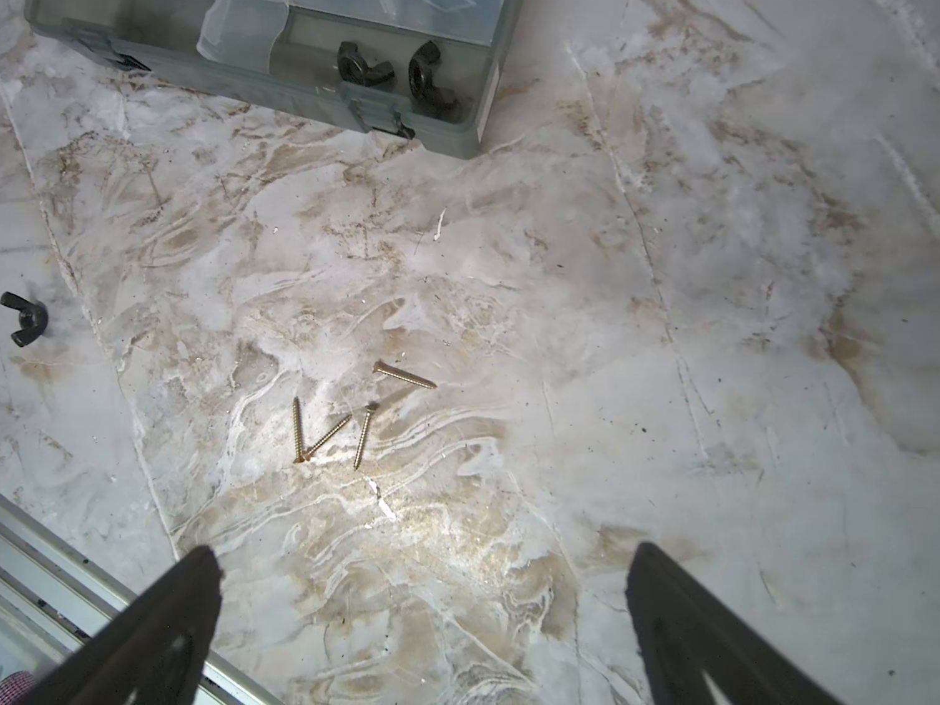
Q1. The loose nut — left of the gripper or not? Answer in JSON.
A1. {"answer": true}

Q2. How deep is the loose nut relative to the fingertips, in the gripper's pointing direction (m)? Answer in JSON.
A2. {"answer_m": 0.227}

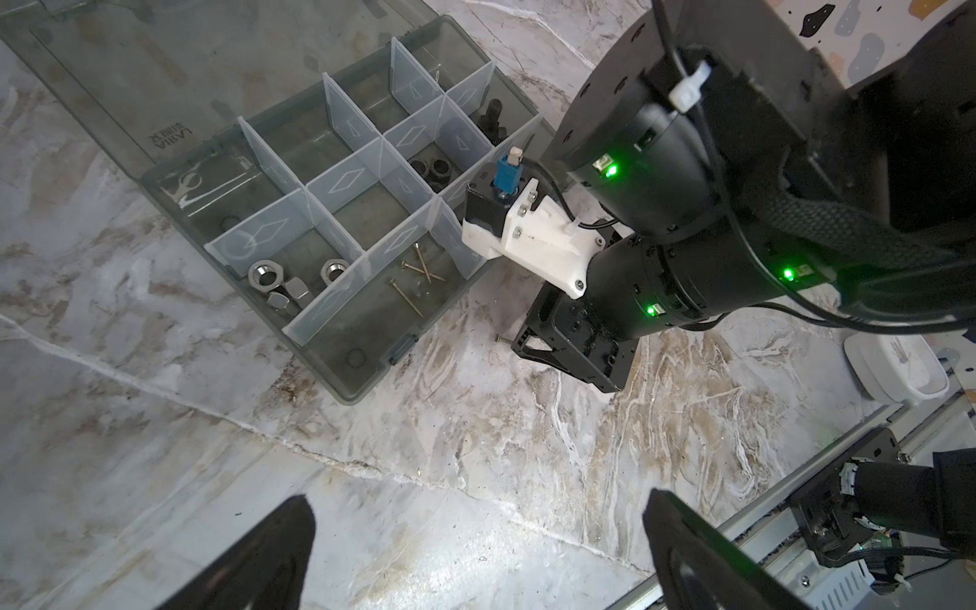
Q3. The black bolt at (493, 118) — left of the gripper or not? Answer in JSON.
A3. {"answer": false}

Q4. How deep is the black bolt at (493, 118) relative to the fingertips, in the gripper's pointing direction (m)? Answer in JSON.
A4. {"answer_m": 0.335}

